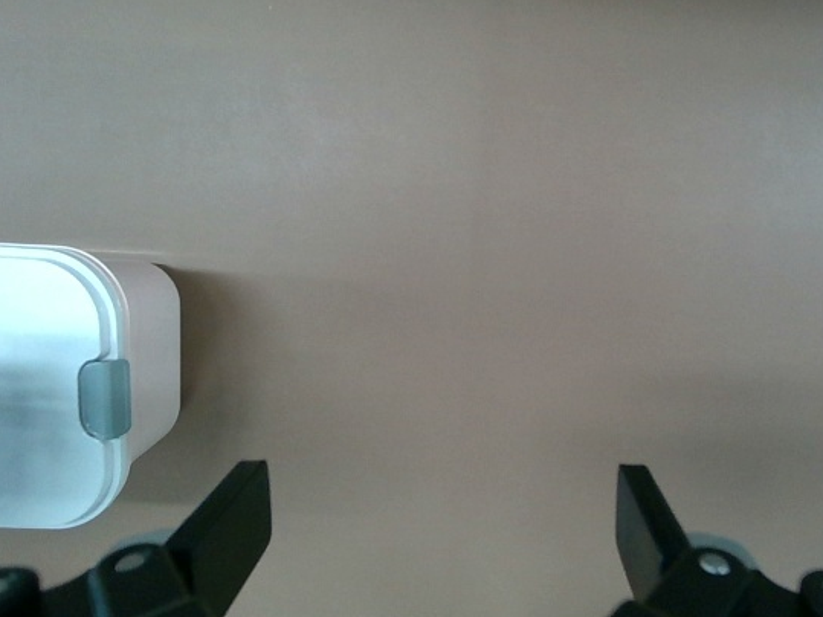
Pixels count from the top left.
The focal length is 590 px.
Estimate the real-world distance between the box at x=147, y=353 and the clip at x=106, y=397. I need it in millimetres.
66 millimetres
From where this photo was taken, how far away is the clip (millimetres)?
480 millimetres
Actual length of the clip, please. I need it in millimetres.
67 millimetres
